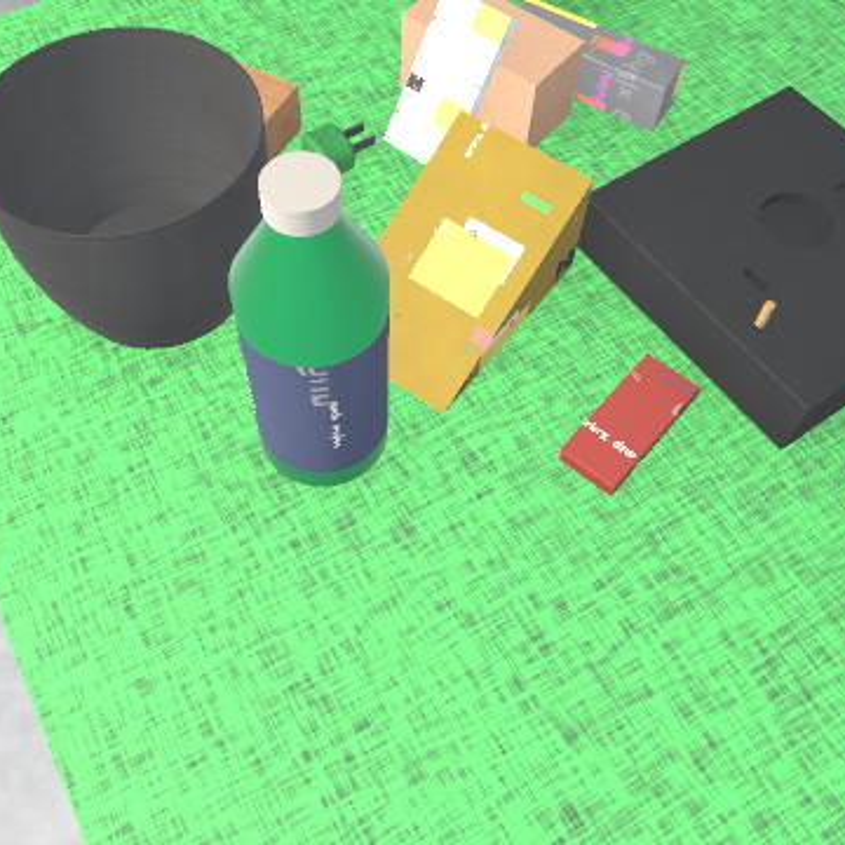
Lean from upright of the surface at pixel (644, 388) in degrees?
90
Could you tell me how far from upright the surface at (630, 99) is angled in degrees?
0
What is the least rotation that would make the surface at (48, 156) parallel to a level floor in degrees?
82
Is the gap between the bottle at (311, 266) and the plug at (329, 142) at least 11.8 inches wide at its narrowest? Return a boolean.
False
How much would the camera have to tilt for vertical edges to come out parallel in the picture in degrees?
59
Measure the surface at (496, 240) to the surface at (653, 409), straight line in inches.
4.7
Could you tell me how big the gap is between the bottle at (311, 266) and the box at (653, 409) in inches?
3.4
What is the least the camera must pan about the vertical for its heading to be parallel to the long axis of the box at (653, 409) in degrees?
37
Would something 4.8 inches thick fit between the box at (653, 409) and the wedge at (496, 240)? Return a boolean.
False
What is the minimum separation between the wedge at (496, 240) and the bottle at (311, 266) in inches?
0.5
